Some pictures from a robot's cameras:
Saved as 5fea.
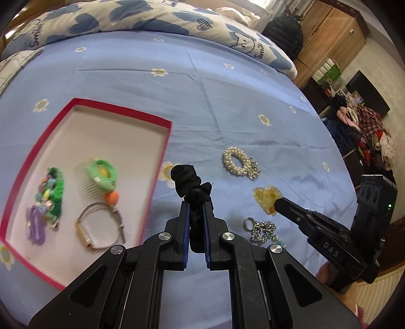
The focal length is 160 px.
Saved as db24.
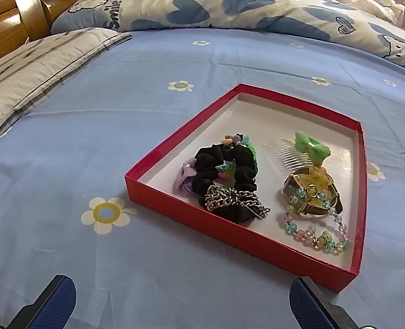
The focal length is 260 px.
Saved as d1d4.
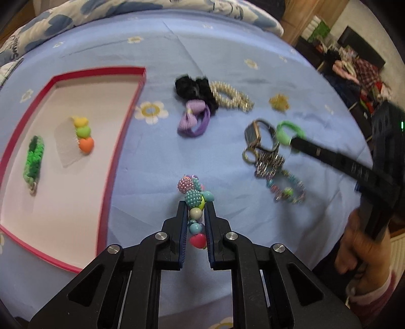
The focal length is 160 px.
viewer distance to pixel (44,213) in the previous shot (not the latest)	217 mm.
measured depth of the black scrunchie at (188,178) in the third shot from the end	129 mm.
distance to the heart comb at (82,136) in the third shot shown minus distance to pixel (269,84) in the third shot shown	-172 mm.
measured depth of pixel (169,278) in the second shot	176 mm.
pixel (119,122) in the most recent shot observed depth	186 mm.
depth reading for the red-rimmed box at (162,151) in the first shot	249 mm.
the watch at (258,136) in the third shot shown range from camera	200 mm.
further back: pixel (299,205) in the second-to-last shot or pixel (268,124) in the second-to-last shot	Pixel (268,124) in the second-to-last shot.
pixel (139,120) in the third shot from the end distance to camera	258 mm.
